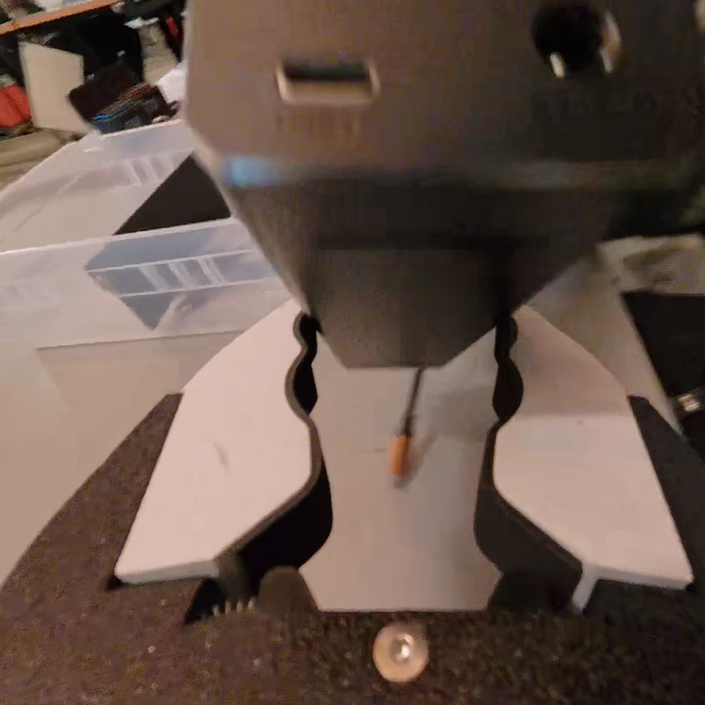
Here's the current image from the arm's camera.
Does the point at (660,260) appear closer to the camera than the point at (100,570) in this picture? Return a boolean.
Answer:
False
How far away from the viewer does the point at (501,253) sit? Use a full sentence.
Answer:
The range from the camera to the point at (501,253) is 6.3 centimetres.
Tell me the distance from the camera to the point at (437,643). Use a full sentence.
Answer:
The distance between the camera and the point at (437,643) comes out to 5.0 centimetres.
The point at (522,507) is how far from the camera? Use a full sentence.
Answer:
The range from the camera to the point at (522,507) is 6.7 centimetres.
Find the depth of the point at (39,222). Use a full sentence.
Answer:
The distance between the lens and the point at (39,222) is 46.3 centimetres.
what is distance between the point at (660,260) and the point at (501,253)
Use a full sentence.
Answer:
The segment joining the point at (660,260) and the point at (501,253) has a length of 146.7 centimetres.
